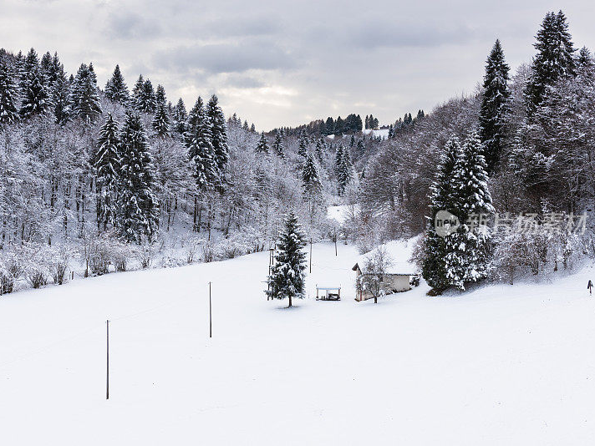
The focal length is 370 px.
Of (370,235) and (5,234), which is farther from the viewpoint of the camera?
(370,235)

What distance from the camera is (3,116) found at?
5505 cm

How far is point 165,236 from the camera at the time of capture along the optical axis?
54.7 m

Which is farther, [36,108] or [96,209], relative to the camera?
[36,108]

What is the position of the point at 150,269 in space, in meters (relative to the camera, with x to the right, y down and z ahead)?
(-17.28, 5.46, 43.38)

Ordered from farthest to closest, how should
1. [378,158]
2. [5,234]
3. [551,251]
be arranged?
[378,158], [5,234], [551,251]

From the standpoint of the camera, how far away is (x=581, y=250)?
2914cm

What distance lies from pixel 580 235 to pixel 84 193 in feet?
194

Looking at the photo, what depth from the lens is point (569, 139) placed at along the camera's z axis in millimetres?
28840

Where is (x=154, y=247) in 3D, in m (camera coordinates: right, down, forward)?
(-18.04, 3.10, 46.36)

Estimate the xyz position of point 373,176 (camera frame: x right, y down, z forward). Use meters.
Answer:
(14.87, -9.04, 73.20)

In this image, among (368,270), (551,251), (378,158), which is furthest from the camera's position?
(378,158)

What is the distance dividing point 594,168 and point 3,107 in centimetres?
7350

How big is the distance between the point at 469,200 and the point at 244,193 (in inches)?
1625

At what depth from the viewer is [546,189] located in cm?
3362

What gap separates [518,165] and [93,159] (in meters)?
55.6

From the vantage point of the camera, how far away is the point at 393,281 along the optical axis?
3792cm

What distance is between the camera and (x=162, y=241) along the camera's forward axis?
5130cm

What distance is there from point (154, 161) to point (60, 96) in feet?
115

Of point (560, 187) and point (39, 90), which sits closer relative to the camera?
point (560, 187)

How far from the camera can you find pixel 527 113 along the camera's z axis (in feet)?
122

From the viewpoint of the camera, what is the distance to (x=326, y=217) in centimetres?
7729

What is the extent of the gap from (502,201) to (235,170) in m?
44.3
